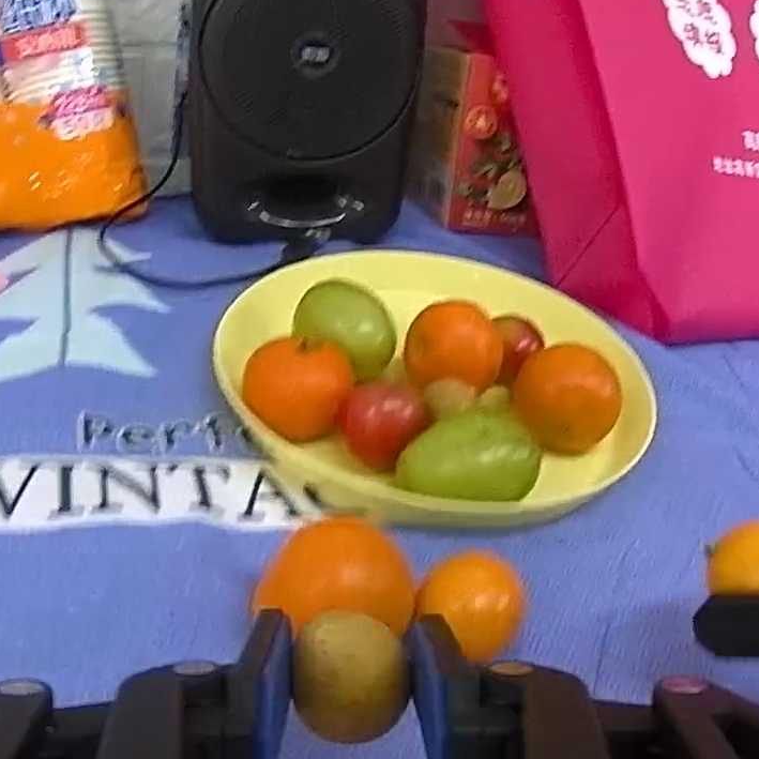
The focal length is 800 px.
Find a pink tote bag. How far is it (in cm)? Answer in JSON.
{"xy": [674, 51], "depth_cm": 38.3}
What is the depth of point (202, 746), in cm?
10.1
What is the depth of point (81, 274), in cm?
38.5
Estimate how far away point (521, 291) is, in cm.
39.0
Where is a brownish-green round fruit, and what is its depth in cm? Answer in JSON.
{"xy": [352, 689], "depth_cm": 14.1}
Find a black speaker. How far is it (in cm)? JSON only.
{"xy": [306, 43], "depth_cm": 38.3}
